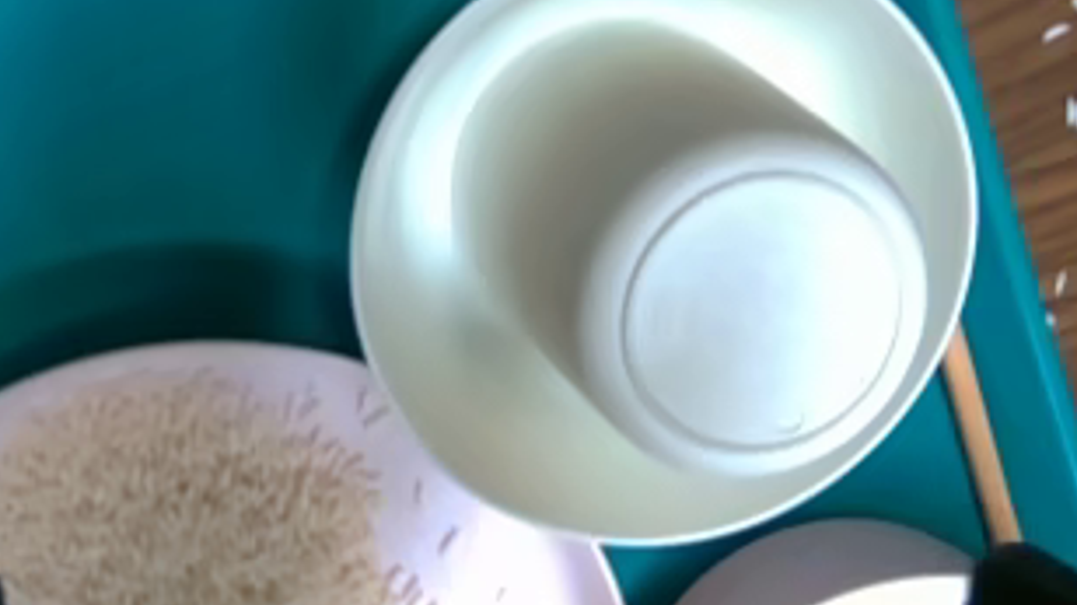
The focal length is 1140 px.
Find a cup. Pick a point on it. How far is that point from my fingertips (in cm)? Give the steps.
Where the fingertips would meet: at (471, 587), depth ≈ 9.5 cm
Cup: at (683, 232), depth ≈ 16.8 cm
Ahead = object depth - fingertip depth = 16.8 - 9.5 = 7.3 cm
Right of the fingertips ≈ 3.1 cm
Down from the fingertips ≈ -2.7 cm
Straight-line distance = √(ahead² + right² + down²) = √(7.3² + 3.1² + (-2.7)²) = 8.4 cm
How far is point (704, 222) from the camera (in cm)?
16.8
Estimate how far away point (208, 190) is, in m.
0.246
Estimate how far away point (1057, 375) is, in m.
0.264
